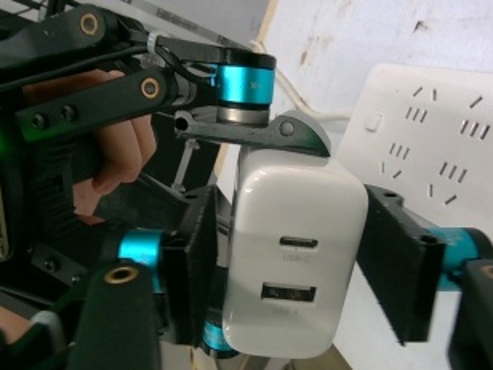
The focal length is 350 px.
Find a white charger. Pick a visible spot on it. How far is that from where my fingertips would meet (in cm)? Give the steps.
Where the fingertips would meet: pixel (278, 212), depth ~ 11.2 cm
White charger: pixel (300, 202), depth ~ 7.3 cm
Forward = object depth - fingertip depth = 7.3 - 11.2 = -3.9 cm
Right of the fingertips ~ 0.2 cm
Down from the fingertips ~ -0.4 cm
Distance = sqrt(forward**2 + right**2 + down**2) = sqrt((-3.9)**2 + 0.2**2 + (-0.4)**2) = 3.9 cm
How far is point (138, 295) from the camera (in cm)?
7.6
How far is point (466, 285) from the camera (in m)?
0.084
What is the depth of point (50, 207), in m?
0.093
